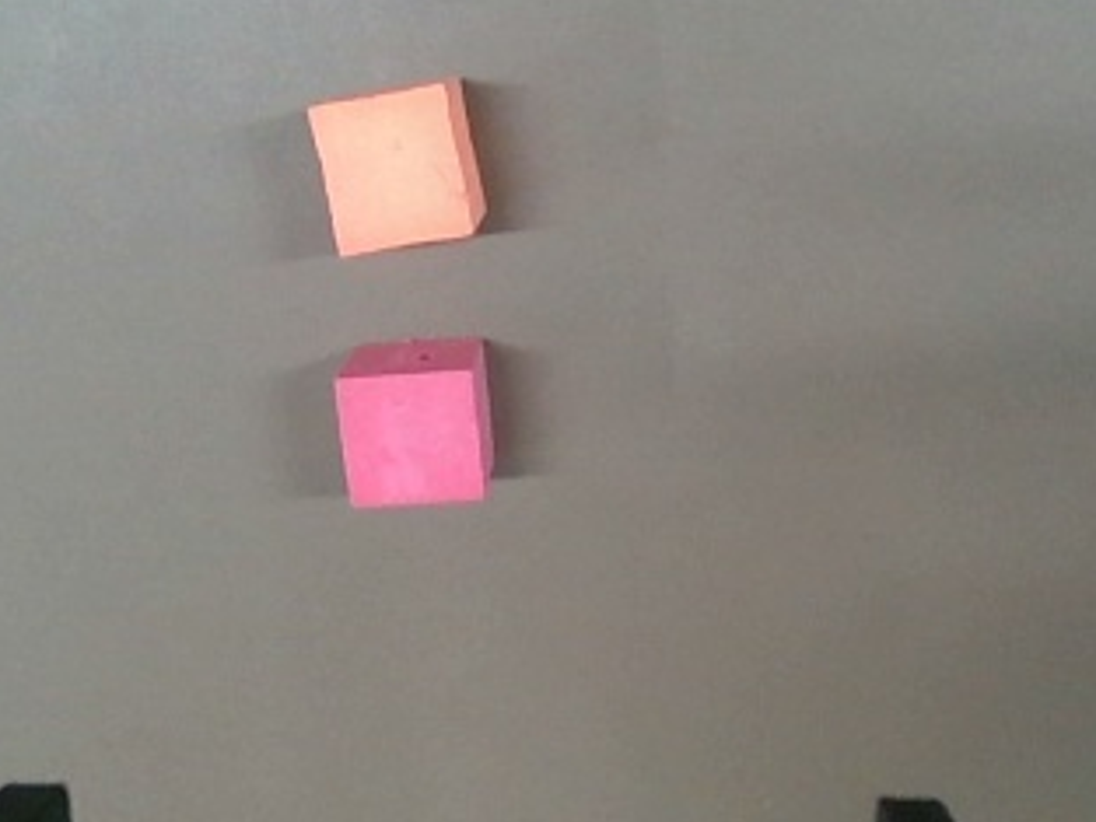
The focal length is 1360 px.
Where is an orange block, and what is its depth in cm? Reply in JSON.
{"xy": [397, 155], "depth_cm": 55.8}
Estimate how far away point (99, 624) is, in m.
0.673
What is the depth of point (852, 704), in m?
0.678
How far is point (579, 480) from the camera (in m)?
0.652
